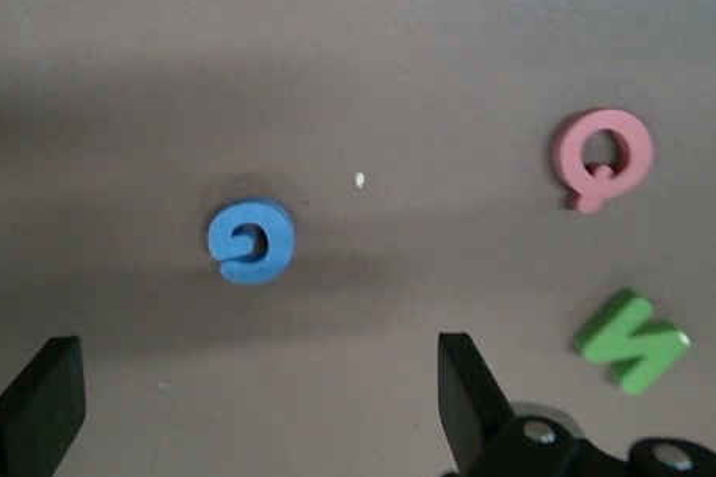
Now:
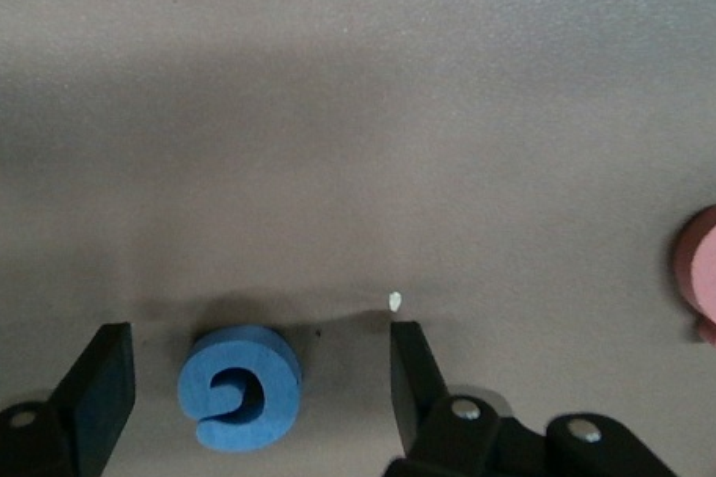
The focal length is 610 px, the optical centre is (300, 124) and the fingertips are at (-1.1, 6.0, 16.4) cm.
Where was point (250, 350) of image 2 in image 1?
[258, 210]
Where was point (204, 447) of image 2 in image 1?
[226, 282]
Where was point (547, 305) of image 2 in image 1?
[465, 184]
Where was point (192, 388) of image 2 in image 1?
[218, 238]
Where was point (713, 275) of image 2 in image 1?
[575, 158]
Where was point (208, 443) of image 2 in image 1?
[228, 277]
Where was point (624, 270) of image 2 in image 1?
[517, 158]
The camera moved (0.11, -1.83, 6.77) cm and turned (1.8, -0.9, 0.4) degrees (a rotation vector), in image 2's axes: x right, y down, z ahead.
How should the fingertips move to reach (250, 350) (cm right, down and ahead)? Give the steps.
Match in image 1: (258, 210)
Lens distortion: small
Without the rotation = (258, 210) rotated by (-1.8, 0.9, -0.4) degrees = (268, 230)
Disparity in y = 230 - 350 = -120 px
Pixels from centre = 230 - 124 = 106 px
Depth = (focal length · move down - pixels from centre · move ahead) / disparity = (610 · (-1.83) - 106 · 6.77) / (-120) = (-1116.3 - 717.62) / (-120) = -1833.92 / (-120) = 15.3 cm
Right of the camera = (x - centre x) · depth / focal length = (250 - 300) · 15.3 / 610 = -1.3 cm
Down from the camera = (y - centre y) · depth / focal length = (350 - 124) · 15.3 / 610 = 5.7 cm
From the fingertips = (right, down, depth) - fingertips = (-1.3, 5.7, 15.3) - (-1.1, 6.0, 16.4) = (-0.2, -0.3, -1.1) cm
Between the fingers? yes
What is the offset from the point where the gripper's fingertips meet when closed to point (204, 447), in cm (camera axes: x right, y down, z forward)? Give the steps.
Match in image 1: (226, 282)
Lens distortion: small
Without the rotation = (226, 282) rotated by (-1.8, 0.9, -0.4) degrees = (236, 303)
Disparity in y = 303 - 447 = -144 px
Pixels from centre = 303 - 124 = 179 px
Depth = (focal length · move down - pixels from centre · move ahead) / disparity = (610 · (-1.83) - 179 · 6.77) / (-144) = (-1116.3 - 1211.83) / (-144) = -2328.13 / (-144) = 16.2 cm
Right of the camera = (x - centre x) · depth / focal length = (204 - 300) · 16.2 / 610 = -2.5 cm
Down from the camera = (y - centre y) · depth / focal length = (447 - 124) · 16.2 / 610 = 8.6 cm
From the fingertips = (right, down, depth) - fingertips = (-2.5, 8.6, 16.2) - (-1.1, 6.0, 16.4) = (-1.4, 2.6, -0.2) cm
Between the fingers? no
